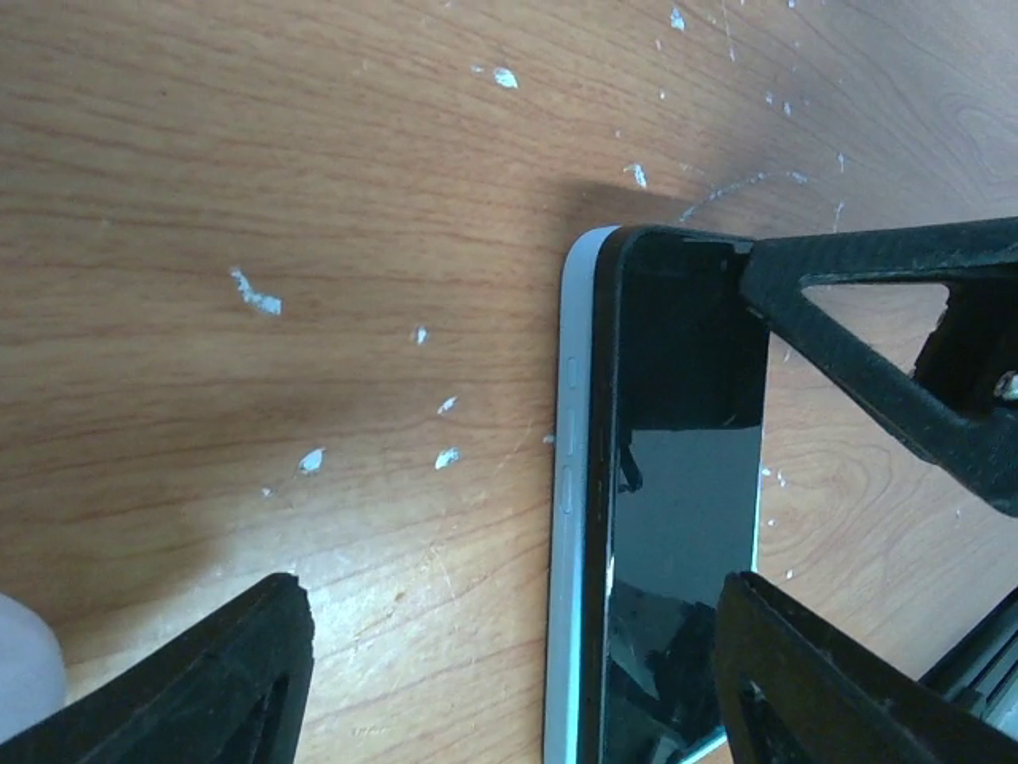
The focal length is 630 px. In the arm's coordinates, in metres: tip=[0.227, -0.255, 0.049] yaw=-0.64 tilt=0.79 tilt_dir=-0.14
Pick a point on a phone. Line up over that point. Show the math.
Phone: pixel (662, 346)
Spot straight below the gripper: (378, 543)
Gap right in the image: about 0.064 m
Gap up in the image: about 0.039 m
Image right, in the arm's axes = (cos(yaw), sin(yaw)) = (cos(-0.64), sin(-0.64)) = (0.802, -0.597)
Image up, in the arm's axes = (-sin(yaw), cos(yaw)) = (0.597, 0.802)
Move = gap right * image right + gap up * image up = 0.064 * (0.802, -0.597) + 0.039 * (0.597, 0.802) = (0.075, -0.007) m
New position = tip + move = (0.227, -0.255) + (0.075, -0.007) = (0.302, -0.262) m
Length of the move = sqrt(0.075^2 + (-0.007)^2) = 0.075 m
Lined up before moving (within 0.02 m)? 0.075 >= 0.02, so no
